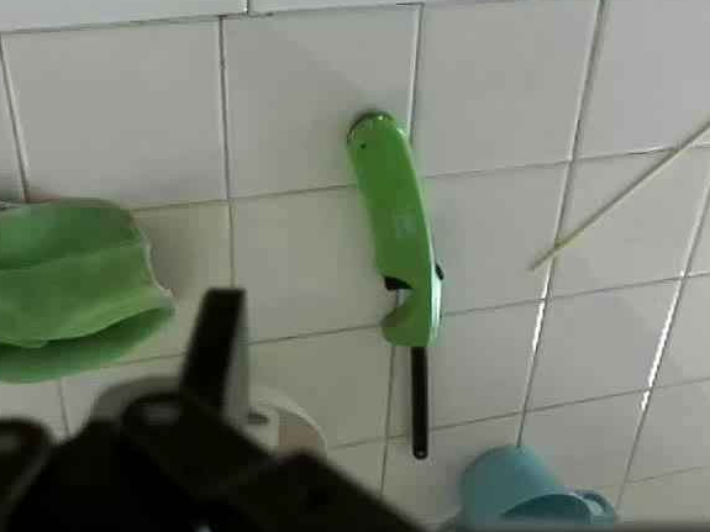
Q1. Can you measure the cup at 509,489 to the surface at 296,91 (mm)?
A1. Approximately 361 millimeters

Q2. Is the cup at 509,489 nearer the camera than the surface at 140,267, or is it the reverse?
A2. The surface at 140,267

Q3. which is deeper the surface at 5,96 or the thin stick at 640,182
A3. The thin stick at 640,182

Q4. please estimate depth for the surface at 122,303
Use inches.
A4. Approximately 20.1 inches

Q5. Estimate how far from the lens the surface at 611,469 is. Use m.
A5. Approximately 0.786 meters

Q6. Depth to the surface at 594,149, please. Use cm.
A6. Approximately 58.5 centimeters

